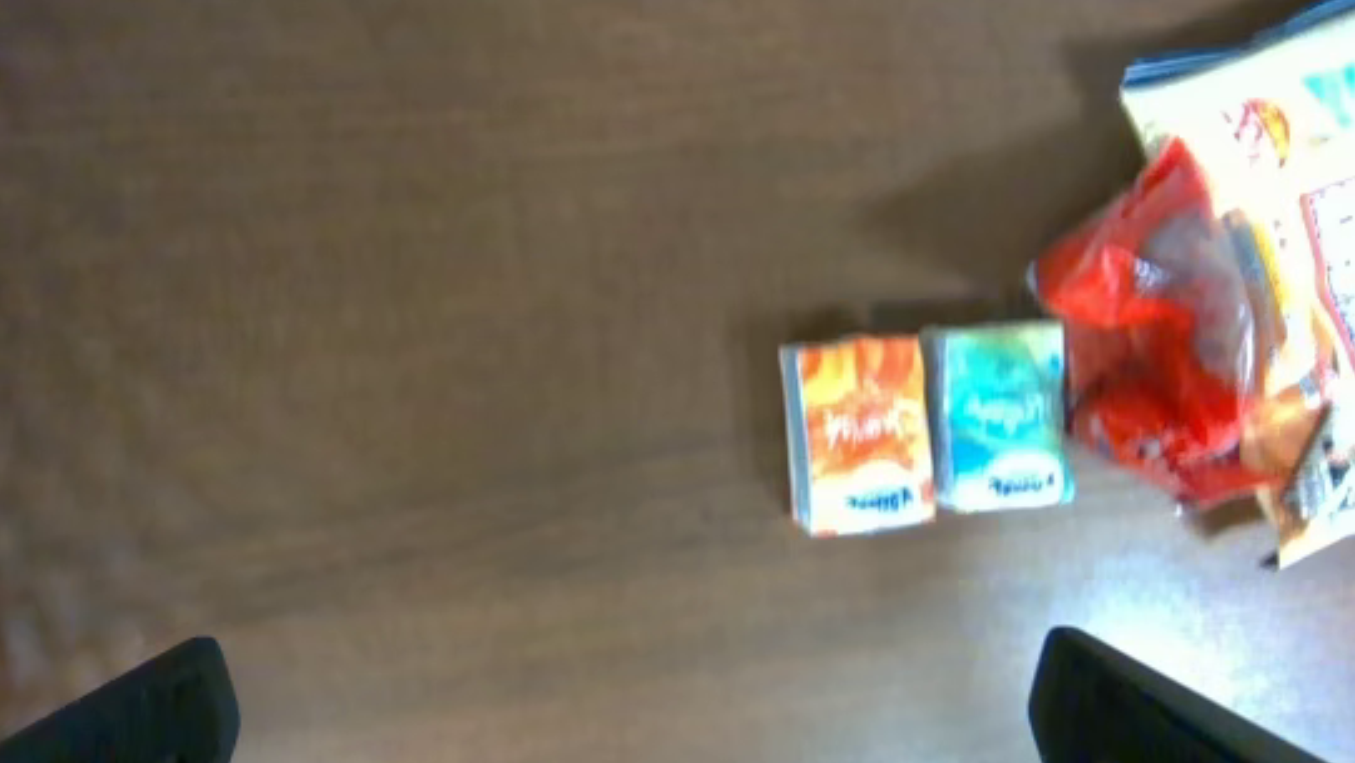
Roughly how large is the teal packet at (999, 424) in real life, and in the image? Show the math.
Physical span ≈ 7.3 cm
Opposite edges: (993, 327), (1005, 507)
Apparent span = √((1005 − 993)² + (507 − 327)²) = 180 px
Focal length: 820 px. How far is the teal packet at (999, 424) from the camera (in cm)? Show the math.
Distance = focal length × physical span ÷ apparent span = 820 × 7.3 ÷ 180 = 33.3 cm
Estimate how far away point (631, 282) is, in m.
0.341
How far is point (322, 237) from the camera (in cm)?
32.9
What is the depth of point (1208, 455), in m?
0.309
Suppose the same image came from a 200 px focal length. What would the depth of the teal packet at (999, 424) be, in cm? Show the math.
Distance = focal length × physical span ÷ apparent span = 200 × 7.3 ÷ 180 = 8.1 cm
